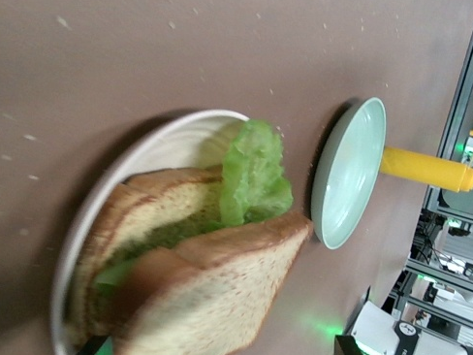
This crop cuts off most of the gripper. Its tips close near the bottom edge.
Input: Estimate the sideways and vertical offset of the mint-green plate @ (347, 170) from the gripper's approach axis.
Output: Right by 14.5 centimetres; up by 7.3 centimetres
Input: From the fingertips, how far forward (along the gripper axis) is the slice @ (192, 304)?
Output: 2.9 centimetres
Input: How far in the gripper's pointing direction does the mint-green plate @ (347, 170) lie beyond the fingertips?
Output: 35.8 centimetres
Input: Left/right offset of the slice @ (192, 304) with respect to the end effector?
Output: Left by 1.9 centimetres
